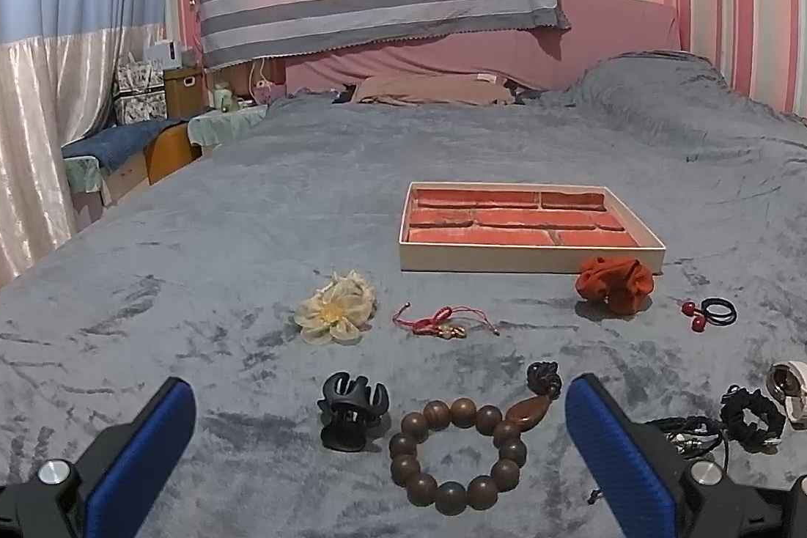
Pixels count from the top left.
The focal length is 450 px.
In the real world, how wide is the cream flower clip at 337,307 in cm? About 8.2 centimetres
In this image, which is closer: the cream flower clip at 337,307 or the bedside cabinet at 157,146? The cream flower clip
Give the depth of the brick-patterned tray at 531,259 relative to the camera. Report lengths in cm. About 49.9 centimetres
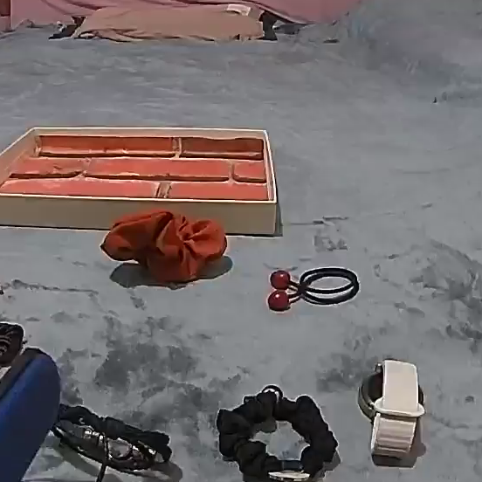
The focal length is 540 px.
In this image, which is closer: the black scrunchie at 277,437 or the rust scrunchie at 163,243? The black scrunchie
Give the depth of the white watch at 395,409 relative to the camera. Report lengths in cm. About 28.1 centimetres
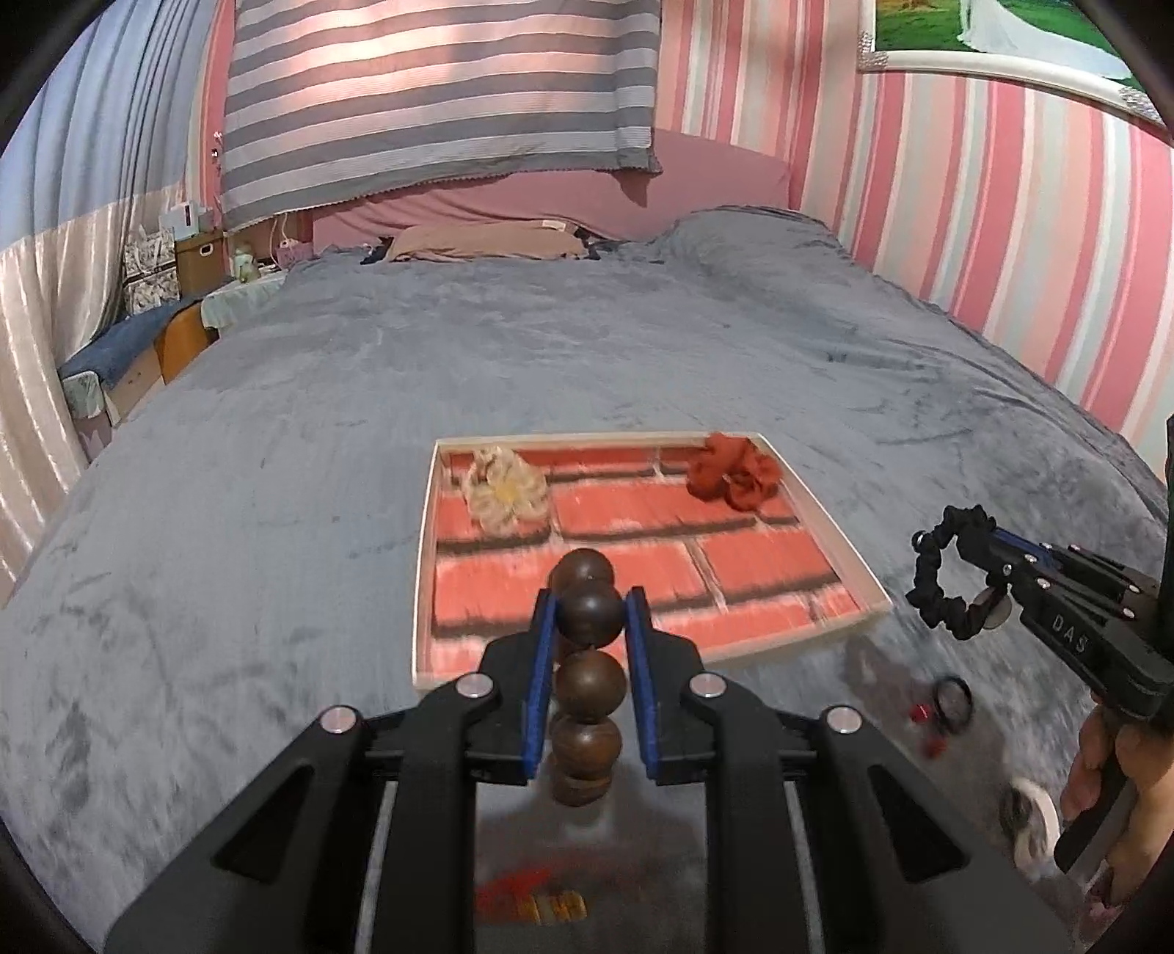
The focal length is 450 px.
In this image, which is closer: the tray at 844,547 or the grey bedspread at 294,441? The tray
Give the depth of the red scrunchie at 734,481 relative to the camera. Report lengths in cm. About 39.9 centimetres
